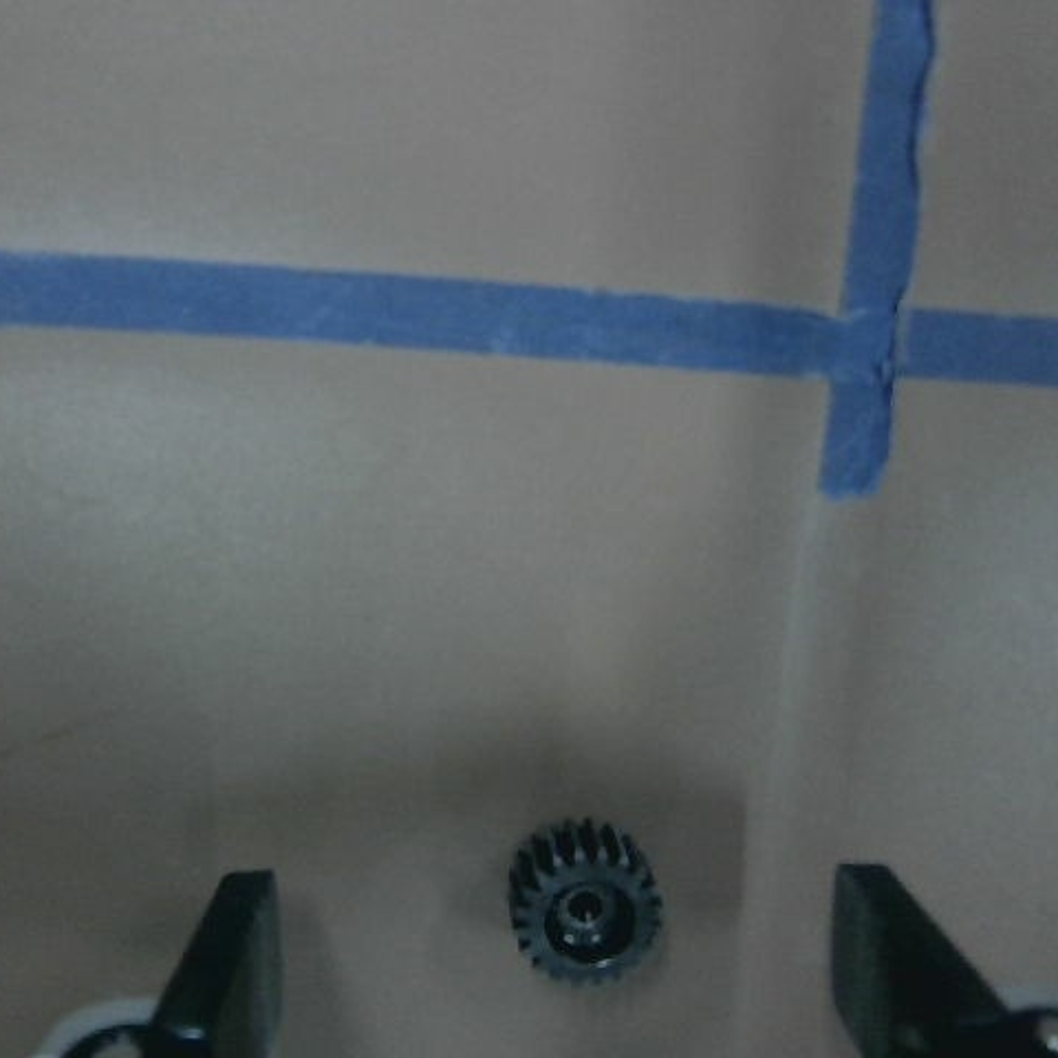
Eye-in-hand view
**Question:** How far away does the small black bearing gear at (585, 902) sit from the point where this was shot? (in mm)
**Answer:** around 152 millimeters

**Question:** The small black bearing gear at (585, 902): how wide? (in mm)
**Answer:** around 22 millimeters

